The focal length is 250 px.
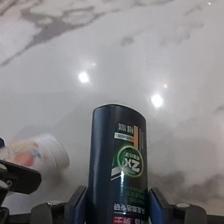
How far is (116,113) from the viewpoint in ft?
0.496

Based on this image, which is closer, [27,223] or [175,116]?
[27,223]

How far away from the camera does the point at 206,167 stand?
8.15 inches

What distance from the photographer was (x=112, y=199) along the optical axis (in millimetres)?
123

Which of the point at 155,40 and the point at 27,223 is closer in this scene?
the point at 27,223

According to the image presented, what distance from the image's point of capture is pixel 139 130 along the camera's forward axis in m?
0.152

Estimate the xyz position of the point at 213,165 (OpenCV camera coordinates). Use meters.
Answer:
(0.089, 0.045, 0.207)

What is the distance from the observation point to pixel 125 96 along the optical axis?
0.267 metres

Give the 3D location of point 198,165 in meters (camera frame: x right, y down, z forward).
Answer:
(0.075, 0.045, 0.209)

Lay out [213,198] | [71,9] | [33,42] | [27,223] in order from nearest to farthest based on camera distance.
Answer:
[27,223]
[213,198]
[33,42]
[71,9]

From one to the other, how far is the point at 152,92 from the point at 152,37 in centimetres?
10.1

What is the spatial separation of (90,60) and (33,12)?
7.80 inches

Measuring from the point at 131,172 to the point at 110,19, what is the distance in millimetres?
290

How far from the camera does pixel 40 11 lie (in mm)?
420

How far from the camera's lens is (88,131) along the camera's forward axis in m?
0.246

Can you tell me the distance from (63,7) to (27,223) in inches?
15.91

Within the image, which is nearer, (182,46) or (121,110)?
(121,110)

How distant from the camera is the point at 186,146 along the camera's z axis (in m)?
0.222

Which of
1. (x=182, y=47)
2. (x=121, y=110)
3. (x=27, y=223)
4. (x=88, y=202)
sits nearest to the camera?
(x=27, y=223)

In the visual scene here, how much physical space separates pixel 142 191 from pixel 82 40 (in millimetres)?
259

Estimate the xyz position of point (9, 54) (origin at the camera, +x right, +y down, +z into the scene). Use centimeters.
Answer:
(-15.2, -8.7, 34.9)

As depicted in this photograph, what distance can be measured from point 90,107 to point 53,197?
0.102 metres

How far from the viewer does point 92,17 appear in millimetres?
380
